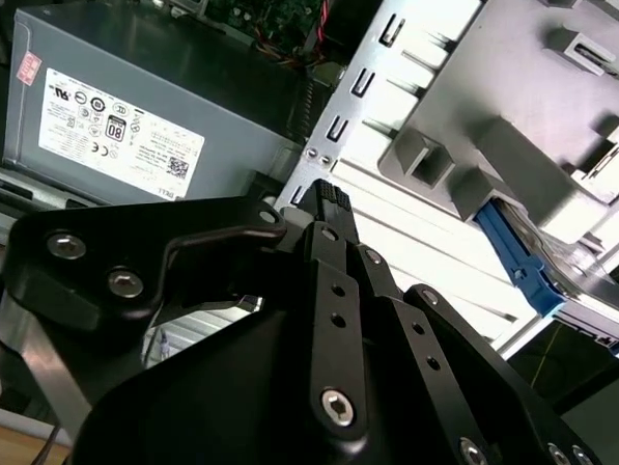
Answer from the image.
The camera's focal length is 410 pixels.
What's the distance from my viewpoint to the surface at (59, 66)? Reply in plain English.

The z-distance from the camera to the surface at (59, 66) is 185 millimeters.

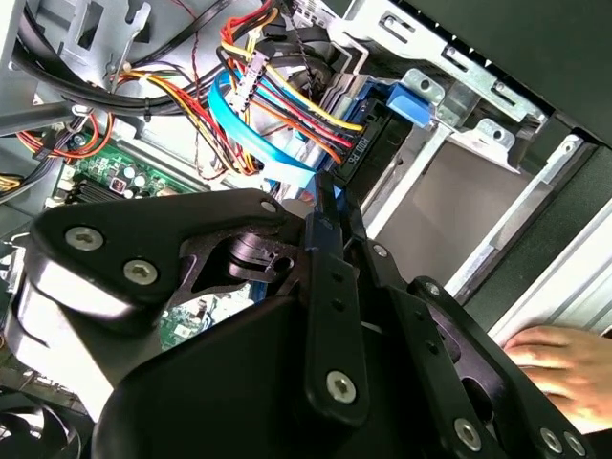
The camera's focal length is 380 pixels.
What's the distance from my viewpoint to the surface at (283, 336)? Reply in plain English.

The z-distance from the camera to the surface at (283, 336) is 79 millimeters.

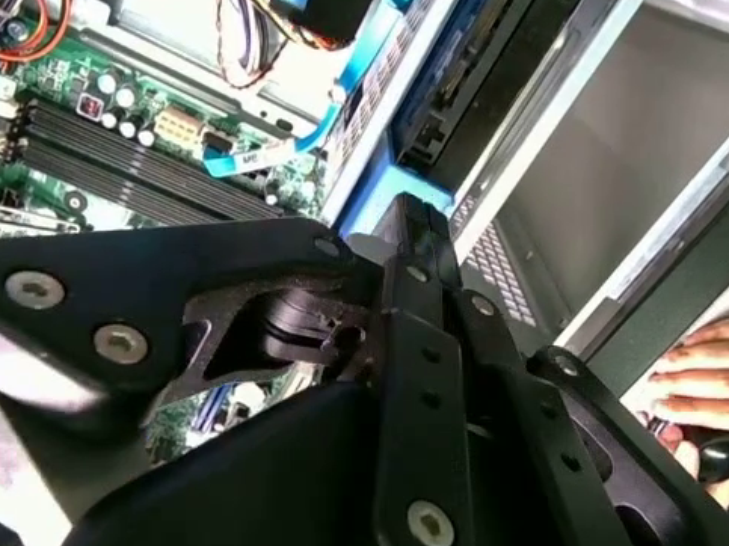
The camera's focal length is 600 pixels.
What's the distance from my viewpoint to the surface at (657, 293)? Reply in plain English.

The z-distance from the camera to the surface at (657, 293) is 161 millimeters.

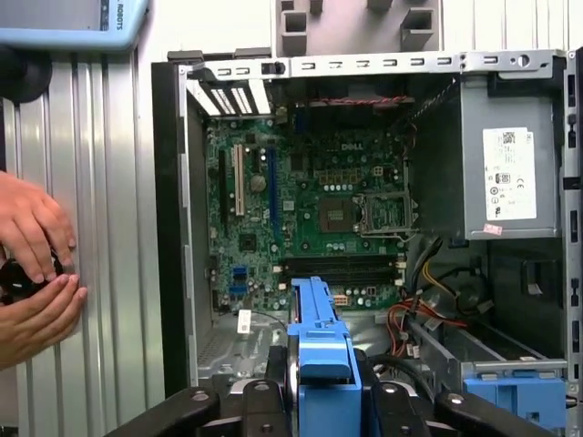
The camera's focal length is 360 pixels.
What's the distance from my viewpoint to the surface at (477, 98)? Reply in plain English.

The z-distance from the camera to the surface at (477, 98) is 303 millimeters.

